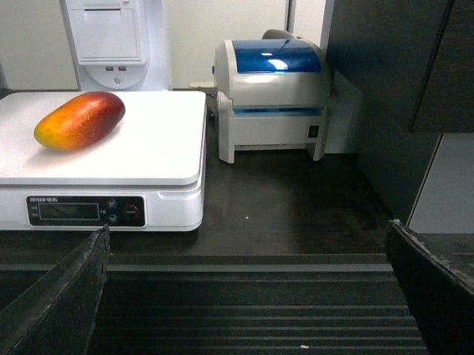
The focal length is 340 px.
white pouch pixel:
not in this picture
fingertips to the scale at [157, 188] (inches):
11.0
mango (x, y):
[81, 120]
